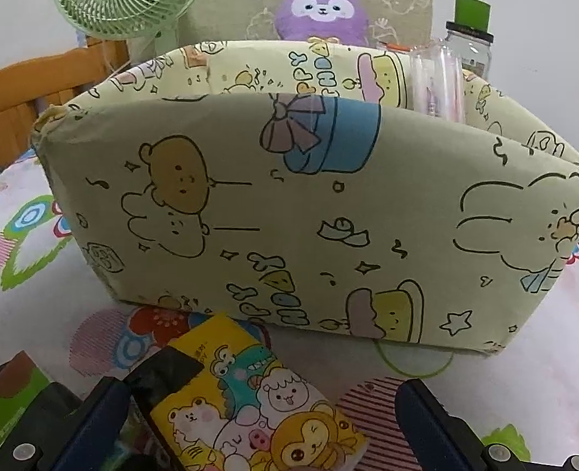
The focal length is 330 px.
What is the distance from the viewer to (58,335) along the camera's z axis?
5.21 inches

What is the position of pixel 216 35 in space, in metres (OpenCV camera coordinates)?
(-0.123, -0.373, 0.523)

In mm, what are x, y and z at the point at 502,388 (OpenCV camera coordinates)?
(100, 64, 117)

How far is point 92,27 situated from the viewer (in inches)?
12.72

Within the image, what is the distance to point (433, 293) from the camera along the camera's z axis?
0.356 ft

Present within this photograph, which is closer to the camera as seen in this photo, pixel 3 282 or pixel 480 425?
pixel 480 425

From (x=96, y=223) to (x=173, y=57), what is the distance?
12.8 centimetres

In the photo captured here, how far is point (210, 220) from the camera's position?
98 mm

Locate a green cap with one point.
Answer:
[471, 11]

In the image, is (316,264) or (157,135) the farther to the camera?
(316,264)

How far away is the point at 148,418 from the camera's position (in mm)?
87

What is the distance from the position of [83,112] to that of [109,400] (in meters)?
0.088

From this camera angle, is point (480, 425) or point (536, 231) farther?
point (480, 425)

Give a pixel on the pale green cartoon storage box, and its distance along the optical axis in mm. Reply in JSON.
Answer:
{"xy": [318, 215], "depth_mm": 94}

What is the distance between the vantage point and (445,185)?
0.081 m

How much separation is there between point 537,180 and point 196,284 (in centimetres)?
12.1

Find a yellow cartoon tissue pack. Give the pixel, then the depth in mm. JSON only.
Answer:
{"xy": [264, 448], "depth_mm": 81}

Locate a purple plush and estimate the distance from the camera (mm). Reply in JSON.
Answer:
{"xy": [321, 10], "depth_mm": 403}

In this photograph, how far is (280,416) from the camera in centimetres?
8.9

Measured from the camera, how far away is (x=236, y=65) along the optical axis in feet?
0.666

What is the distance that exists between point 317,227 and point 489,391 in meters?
0.109
